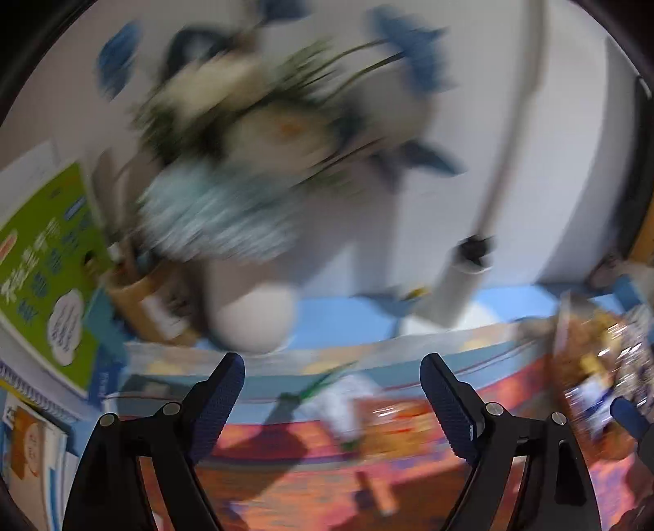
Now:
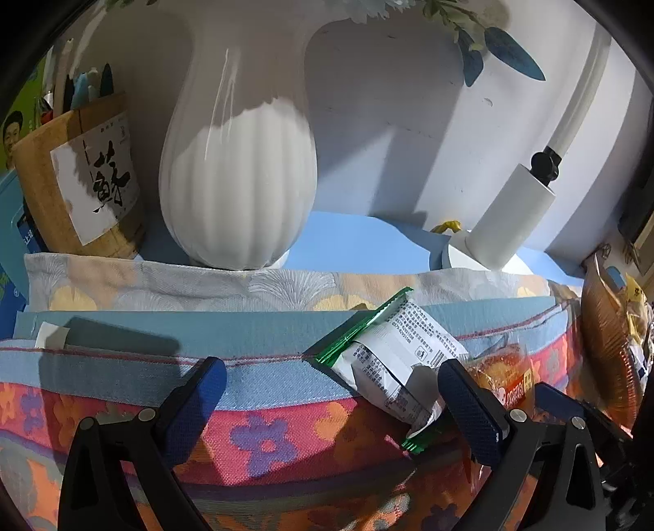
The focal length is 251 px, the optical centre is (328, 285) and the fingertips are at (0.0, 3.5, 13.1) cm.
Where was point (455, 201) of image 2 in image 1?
[423, 272]
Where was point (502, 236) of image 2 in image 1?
[445, 307]
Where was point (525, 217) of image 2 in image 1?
[459, 293]
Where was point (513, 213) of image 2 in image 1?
[449, 291]
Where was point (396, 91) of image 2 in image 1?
[345, 217]
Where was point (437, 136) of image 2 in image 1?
[388, 236]
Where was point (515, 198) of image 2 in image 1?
[446, 282]
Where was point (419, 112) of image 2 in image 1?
[368, 225]
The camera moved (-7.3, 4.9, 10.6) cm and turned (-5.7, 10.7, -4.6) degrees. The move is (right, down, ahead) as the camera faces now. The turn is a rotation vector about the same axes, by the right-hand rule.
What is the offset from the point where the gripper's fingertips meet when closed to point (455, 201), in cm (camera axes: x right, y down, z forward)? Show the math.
Same point in image 1: (423, 272)
Lens distortion: too large to triangulate
Depth by eye: about 23.5 cm
Right of the camera: about 13.8 cm
Down from the camera: about -9.1 cm
From the fingertips = (right, down, depth) - fingertips = (13.8, -9.1, 23.5) - (0.0, 3.5, 13.1) = (13.8, -12.6, 10.4) cm
Between the fingers? no
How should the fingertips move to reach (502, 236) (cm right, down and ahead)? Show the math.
Same point in image 1: (445, 307)
Lens distortion: too large to triangulate
Depth by eye: about 18.1 cm
Right of the camera: about 15.6 cm
Down from the camera: about -4.4 cm
From the fingertips = (right, down, depth) - fingertips = (15.6, -4.4, 18.1) - (0.0, 3.5, 13.1) = (15.6, -7.9, 5.0) cm
Between the fingers? no
